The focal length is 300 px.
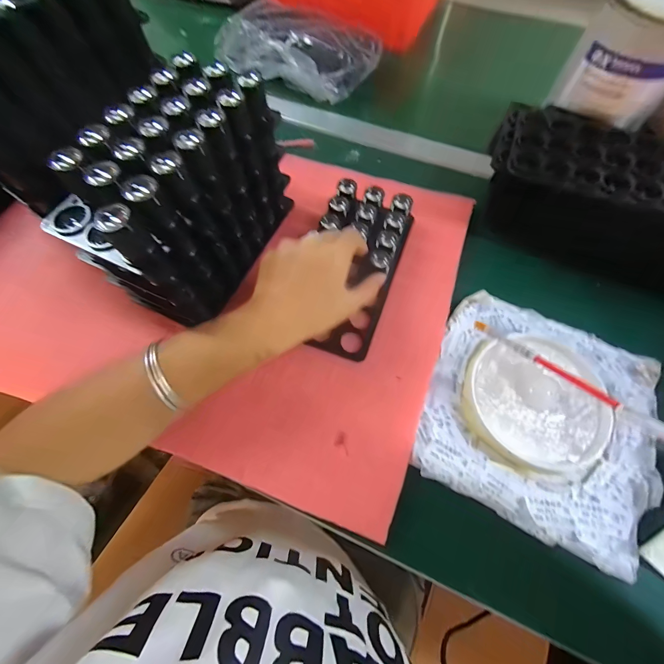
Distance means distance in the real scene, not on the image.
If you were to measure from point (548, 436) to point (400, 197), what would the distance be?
270mm

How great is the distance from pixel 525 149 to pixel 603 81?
0.121 metres

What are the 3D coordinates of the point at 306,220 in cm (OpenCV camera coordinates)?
(-3.3, -14.2, 38.3)

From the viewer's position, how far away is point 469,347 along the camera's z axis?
1.005 feet

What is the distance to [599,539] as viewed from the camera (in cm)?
24.0

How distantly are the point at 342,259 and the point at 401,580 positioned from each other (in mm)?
494

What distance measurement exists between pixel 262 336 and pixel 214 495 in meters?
0.466

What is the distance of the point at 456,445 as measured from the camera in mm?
269

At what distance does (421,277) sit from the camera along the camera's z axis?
33.0 centimetres

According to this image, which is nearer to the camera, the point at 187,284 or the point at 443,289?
the point at 187,284

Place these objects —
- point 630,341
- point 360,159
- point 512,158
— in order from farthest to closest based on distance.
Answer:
point 360,159, point 630,341, point 512,158

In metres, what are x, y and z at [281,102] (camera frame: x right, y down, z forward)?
(-0.076, -0.342, 0.450)

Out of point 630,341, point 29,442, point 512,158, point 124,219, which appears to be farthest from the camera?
point 630,341

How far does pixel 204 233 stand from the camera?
25.7 cm

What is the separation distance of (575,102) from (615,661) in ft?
1.752

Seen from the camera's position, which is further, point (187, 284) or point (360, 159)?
point (360, 159)

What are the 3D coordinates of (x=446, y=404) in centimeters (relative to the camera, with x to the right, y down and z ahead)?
(10.8, 6.8, 28.4)

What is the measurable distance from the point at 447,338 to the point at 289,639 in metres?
0.269

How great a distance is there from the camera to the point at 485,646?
1.774 feet

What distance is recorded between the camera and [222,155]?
241mm

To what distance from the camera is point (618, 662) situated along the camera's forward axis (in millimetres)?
241

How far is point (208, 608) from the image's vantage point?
0.660 ft

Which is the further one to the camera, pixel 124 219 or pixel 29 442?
pixel 29 442
